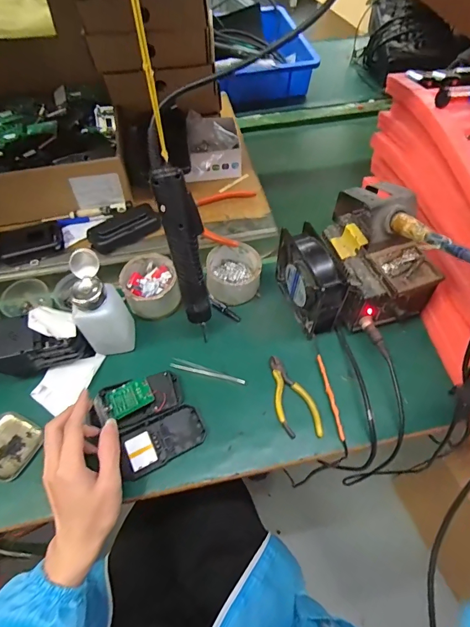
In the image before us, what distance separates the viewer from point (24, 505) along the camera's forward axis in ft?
1.420

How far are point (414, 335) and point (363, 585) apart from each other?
29.50 inches

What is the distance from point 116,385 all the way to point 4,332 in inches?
5.97

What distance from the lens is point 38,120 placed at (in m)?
0.670

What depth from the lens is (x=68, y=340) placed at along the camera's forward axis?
1.521ft

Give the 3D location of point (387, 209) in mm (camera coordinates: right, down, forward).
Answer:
(188, -128, 458)

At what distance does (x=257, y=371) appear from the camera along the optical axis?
517 mm

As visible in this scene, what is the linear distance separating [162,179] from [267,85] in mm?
570

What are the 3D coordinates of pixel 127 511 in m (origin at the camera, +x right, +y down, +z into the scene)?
(-0.183, 0.337, 0.632)

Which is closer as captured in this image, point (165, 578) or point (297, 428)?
point (297, 428)

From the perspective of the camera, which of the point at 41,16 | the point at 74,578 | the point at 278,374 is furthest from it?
the point at 278,374

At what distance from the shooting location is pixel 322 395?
0.488 m

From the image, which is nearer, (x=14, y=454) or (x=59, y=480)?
(x=59, y=480)

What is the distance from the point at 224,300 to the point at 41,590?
396 millimetres

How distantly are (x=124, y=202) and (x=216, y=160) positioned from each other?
0.530 ft

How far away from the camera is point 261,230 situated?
22.51 inches

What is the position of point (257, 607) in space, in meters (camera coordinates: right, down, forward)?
(0.025, 0.315, 0.397)

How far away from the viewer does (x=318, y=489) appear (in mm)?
1062

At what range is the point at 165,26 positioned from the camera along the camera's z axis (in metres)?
0.582

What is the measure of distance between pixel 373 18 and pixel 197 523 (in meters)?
1.204

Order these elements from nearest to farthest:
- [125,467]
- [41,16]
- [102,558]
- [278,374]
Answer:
[41,16]
[125,467]
[278,374]
[102,558]

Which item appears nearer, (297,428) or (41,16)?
(41,16)

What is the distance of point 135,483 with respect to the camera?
435 millimetres
